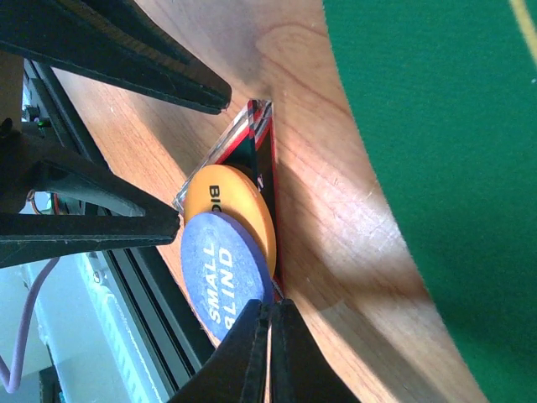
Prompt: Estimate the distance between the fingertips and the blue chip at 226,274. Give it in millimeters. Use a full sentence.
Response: Measured from the fingertips, the blue chip at 226,274 is 19 millimeters away.

